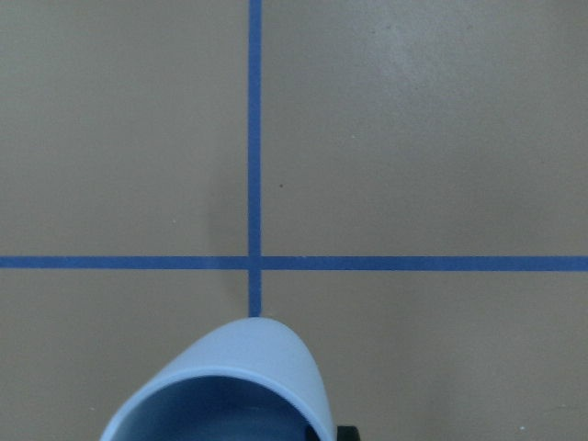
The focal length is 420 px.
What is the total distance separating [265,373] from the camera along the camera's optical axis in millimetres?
140

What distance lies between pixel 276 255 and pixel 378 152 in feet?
0.349

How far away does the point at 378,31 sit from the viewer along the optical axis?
0.308 metres

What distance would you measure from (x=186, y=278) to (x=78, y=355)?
4.36 inches

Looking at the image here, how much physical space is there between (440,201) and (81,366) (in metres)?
0.305

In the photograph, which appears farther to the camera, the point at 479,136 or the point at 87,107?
the point at 87,107

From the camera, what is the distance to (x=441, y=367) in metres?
0.291

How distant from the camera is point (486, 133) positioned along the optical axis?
292mm

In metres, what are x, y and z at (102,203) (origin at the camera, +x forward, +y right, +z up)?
(0.342, -0.155, 0.013)

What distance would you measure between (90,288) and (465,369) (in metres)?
0.289

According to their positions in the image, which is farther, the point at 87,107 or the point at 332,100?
the point at 87,107

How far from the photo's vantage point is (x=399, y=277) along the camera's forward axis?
0.298 metres

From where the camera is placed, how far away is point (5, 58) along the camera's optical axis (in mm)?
365

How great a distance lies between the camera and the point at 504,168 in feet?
0.948

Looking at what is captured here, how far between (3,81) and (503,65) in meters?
0.403

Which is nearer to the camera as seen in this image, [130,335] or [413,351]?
[413,351]

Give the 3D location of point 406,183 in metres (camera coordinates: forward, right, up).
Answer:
(0.300, 0.080, 0.025)

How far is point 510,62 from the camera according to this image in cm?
29.1

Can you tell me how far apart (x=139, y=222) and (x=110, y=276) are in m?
0.049

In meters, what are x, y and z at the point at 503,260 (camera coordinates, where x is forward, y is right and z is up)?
(0.286, 0.142, -0.028)

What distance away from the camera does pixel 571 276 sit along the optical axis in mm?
278
